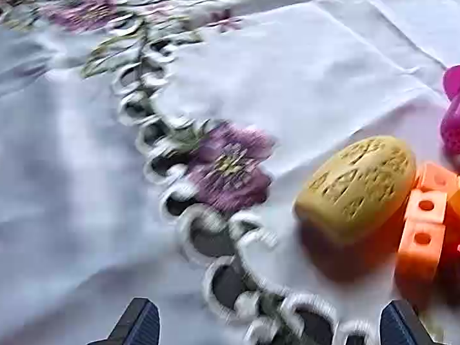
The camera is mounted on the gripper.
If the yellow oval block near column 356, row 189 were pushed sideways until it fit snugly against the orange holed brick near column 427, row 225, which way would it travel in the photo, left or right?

right

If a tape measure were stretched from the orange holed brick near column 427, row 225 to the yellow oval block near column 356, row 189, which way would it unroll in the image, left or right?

left

